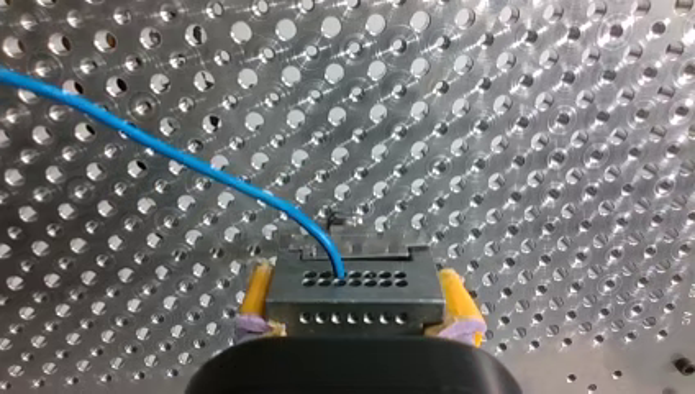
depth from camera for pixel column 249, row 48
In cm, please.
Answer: 22.3
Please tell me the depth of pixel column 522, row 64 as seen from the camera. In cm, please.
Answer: 23.3
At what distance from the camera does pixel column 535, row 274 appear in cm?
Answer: 28.4
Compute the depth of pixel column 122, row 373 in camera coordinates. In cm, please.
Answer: 29.5
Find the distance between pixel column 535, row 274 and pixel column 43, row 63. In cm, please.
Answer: 27.1
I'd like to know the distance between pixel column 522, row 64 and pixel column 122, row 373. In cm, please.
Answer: 27.9
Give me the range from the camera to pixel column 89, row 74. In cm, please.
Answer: 22.4
